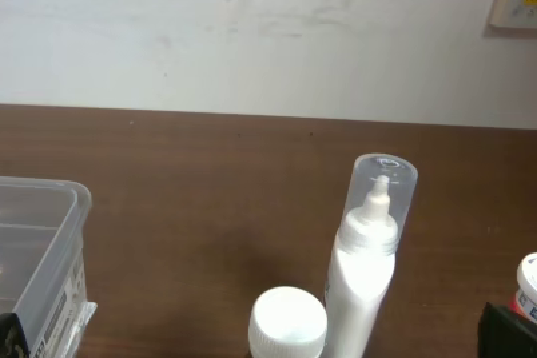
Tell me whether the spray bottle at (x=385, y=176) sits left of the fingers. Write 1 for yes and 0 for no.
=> 0
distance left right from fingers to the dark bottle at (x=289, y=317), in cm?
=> Something like 2.1 cm to the right.
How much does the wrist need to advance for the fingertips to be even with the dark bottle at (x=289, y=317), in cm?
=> 5.8 cm from the fingertips.
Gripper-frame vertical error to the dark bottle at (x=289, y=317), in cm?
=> Go 4.7 cm down.
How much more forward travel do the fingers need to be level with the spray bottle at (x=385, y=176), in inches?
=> 4.6 in ahead.
